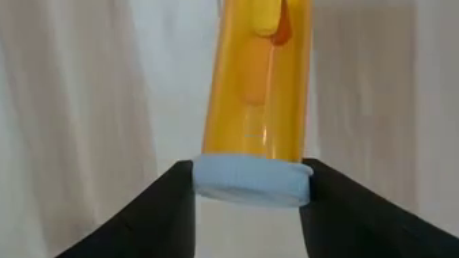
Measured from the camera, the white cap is 8.8 cm away.
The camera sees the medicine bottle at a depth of 9.8 cm.
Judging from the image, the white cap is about 2.5 cm long.
